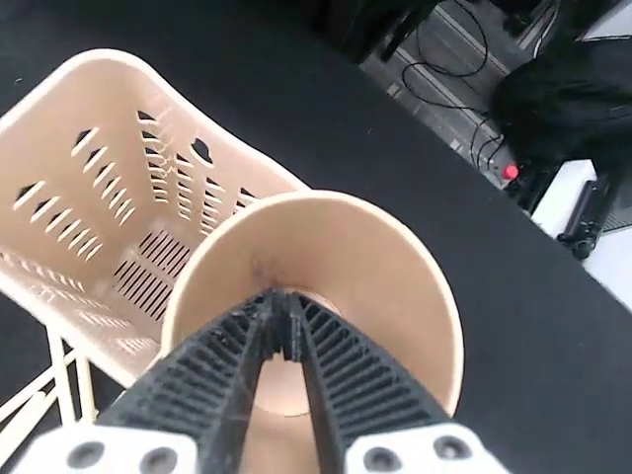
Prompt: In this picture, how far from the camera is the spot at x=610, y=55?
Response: That's 64.6 centimeters.

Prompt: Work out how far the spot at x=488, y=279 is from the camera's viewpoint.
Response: The spot at x=488, y=279 sits about 32.5 centimeters away.

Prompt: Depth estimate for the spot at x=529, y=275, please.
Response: About 33.3 centimeters.

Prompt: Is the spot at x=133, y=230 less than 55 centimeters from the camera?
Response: yes

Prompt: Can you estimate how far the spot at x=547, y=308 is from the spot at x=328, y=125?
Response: approx 20.9 centimeters

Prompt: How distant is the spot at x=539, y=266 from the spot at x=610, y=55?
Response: Estimated: 49.2 centimeters.

